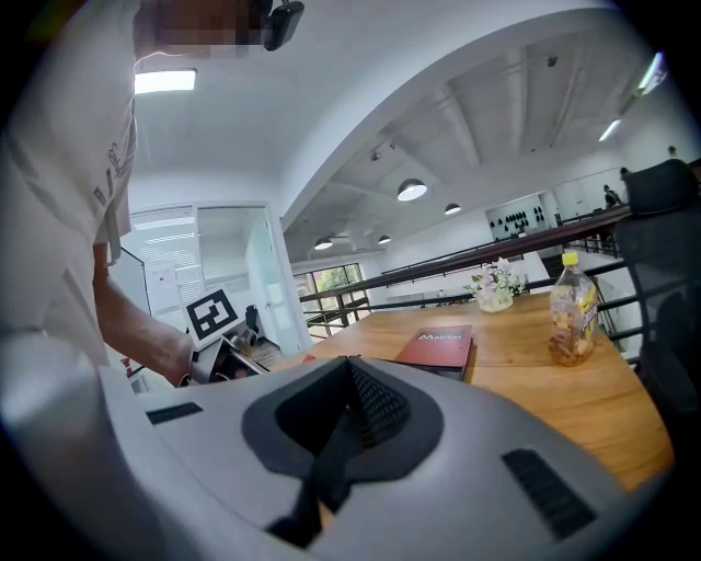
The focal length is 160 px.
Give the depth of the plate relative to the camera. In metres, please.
Not visible
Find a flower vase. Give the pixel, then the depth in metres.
(496, 292), 0.47 meters
